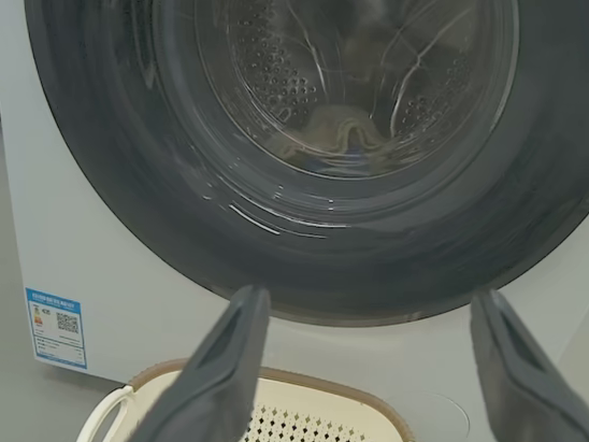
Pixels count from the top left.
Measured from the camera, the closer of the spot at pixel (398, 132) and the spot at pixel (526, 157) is the spot at pixel (526, 157).
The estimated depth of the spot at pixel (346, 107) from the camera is 483 millimeters.
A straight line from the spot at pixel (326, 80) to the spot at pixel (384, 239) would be 154 millimeters long.
